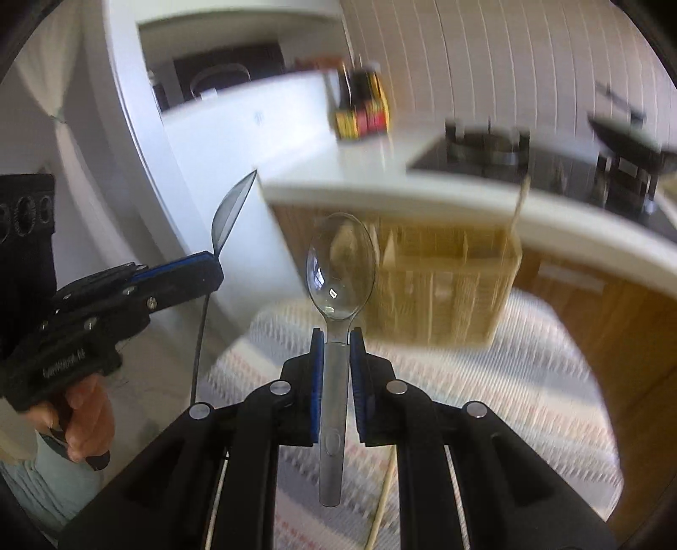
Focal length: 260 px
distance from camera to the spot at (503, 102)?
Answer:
It's 57.9 cm away.
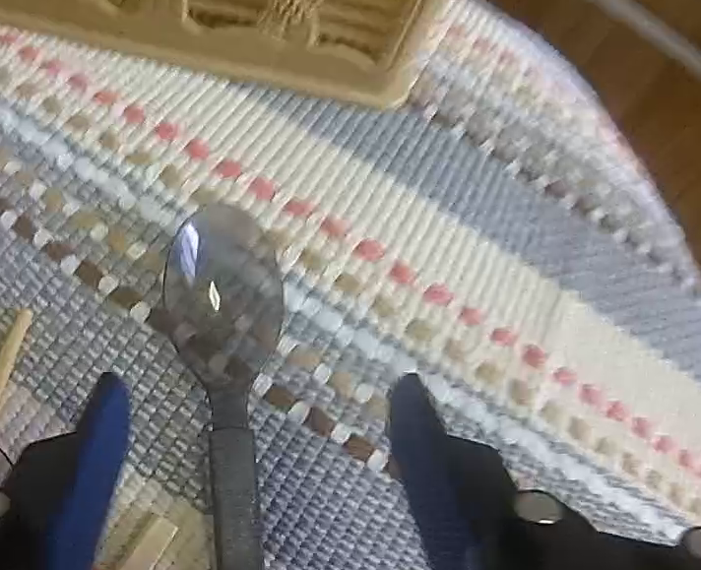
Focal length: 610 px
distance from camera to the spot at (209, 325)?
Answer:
It's 16.8 cm away.
